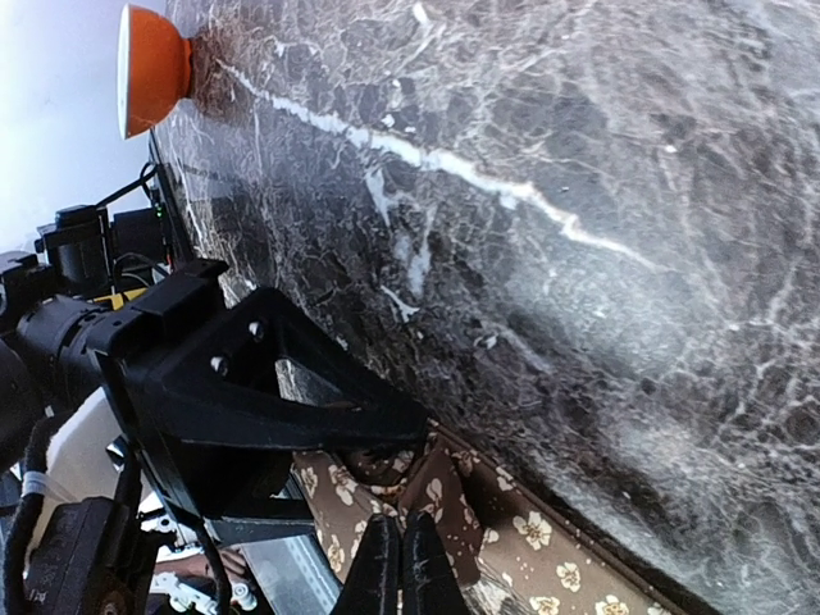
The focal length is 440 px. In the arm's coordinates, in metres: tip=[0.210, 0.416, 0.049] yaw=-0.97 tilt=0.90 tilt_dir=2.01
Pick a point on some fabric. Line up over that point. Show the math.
Fabric: pixel (502, 537)
Going straight down, the gripper lands at: (492, 474)
Gap right in the picture: about 0.008 m
Gap up in the picture: about -0.020 m
Picture right, in the arm's axes = (cos(yaw), sin(yaw)) = (cos(-0.97), sin(-0.97)) = (0.565, -0.825)
Picture up, in the arm's axes = (-sin(yaw), cos(yaw)) = (0.825, 0.565)
Move = gap right * picture right + gap up * picture up = 0.008 * (0.565, -0.825) + (-0.020) * (0.825, 0.565) = (-0.012, -0.018) m
New position = tip + move = (0.210, 0.416) + (-0.012, -0.018) = (0.198, 0.398) m
Length of the move = sqrt((-0.012)^2 + (-0.018)^2) = 0.022 m
Already lined up (within 0.02 m)? 0.022 >= 0.02, so no
